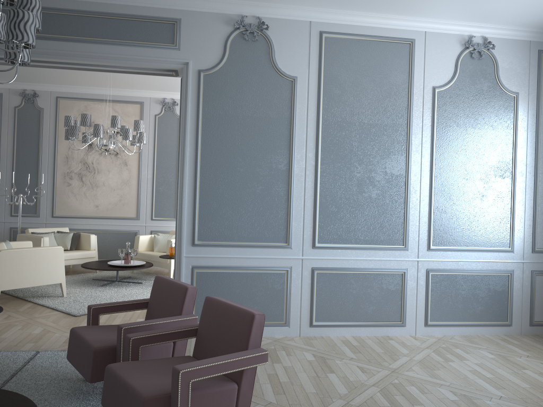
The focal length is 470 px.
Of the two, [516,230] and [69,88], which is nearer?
[516,230]

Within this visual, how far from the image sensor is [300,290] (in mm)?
3960

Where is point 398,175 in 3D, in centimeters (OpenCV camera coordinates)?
(110, -17, 407)

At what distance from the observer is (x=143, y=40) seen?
377cm

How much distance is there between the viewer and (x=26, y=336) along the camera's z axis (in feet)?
12.2

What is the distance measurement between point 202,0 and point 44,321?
3.06m

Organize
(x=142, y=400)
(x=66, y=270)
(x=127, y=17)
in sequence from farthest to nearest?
1. (x=66, y=270)
2. (x=127, y=17)
3. (x=142, y=400)

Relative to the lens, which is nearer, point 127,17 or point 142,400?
point 142,400

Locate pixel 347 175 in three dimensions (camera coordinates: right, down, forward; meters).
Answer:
(0.65, -0.17, 4.01)

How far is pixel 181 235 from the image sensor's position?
383 centimetres

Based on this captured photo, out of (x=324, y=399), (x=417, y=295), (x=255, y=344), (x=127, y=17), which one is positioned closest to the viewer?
(x=255, y=344)

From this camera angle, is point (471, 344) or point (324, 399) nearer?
point (324, 399)

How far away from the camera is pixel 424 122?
4.11 metres

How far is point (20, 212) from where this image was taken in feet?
21.6

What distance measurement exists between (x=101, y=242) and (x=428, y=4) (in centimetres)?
567

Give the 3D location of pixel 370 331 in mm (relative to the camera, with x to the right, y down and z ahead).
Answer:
(849, 1170, 4038)

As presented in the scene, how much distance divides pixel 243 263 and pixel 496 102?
2655 millimetres

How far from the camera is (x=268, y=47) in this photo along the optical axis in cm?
392

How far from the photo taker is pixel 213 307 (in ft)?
7.87

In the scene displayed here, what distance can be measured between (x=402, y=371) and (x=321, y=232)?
4.15 ft

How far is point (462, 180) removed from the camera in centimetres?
416

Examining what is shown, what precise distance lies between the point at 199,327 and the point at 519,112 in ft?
11.4

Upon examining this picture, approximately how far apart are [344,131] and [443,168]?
0.95m
